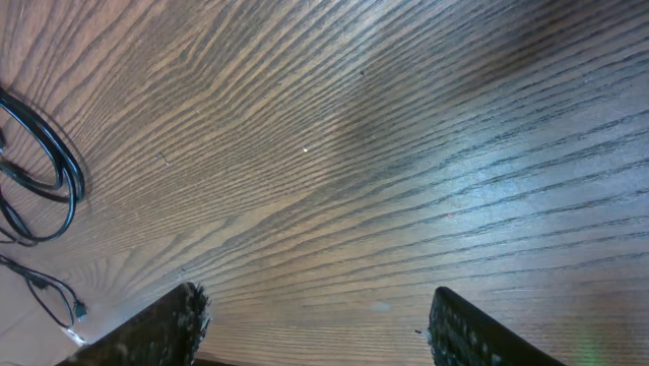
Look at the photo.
Question: Given pixel x=204, y=169 and pixel x=432, y=14, return the one farther from the camera.
Answer: pixel x=204, y=169

Question: Checking: how far is pixel x=126, y=50 from my camera right now?
Answer: approximately 16.9 cm

Question: pixel x=589, y=210 or pixel x=78, y=265 nearer to camera
Answer: pixel x=589, y=210

Question: Which is further into the scene, pixel x=105, y=178 or pixel x=239, y=195?
Answer: pixel x=105, y=178

Question: Estimate, in the real 3D scene, the distance from pixel x=204, y=169 to pixel x=126, y=50.
Answer: approximately 7.5 cm

